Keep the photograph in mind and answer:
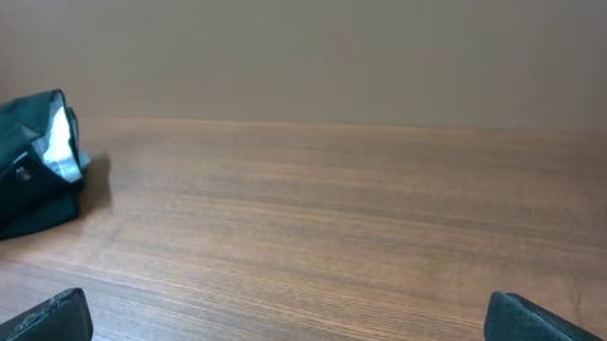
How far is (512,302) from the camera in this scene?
8.9cm

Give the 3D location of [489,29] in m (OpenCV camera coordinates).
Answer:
(0.234, -0.177, 0.516)

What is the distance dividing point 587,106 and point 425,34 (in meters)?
0.224

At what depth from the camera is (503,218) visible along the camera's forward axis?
40.9cm

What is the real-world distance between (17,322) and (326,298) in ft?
0.952

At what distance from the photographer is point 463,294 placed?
1.091 feet

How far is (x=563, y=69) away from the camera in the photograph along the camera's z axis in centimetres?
51.2

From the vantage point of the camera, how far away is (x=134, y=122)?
758 millimetres

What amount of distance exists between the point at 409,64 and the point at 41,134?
48.7cm

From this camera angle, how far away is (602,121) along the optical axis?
528 millimetres

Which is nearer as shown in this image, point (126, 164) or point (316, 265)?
point (316, 265)

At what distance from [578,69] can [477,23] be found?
13.4 cm

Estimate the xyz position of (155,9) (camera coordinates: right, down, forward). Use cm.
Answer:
(-23.7, -25.8, 65.0)

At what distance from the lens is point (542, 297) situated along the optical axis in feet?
1.057

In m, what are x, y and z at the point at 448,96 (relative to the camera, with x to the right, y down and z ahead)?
(0.202, -0.104, 0.575)

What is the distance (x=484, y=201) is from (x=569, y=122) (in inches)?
8.47

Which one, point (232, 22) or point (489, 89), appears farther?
point (232, 22)

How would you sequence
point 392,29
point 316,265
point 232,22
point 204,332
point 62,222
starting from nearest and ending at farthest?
point 204,332 < point 316,265 < point 62,222 < point 392,29 < point 232,22

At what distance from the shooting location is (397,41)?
55.9 centimetres

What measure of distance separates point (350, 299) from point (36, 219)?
37.7cm

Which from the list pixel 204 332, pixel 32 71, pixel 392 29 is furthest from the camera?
pixel 32 71

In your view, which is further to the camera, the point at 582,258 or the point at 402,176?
the point at 402,176

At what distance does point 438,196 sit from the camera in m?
0.453
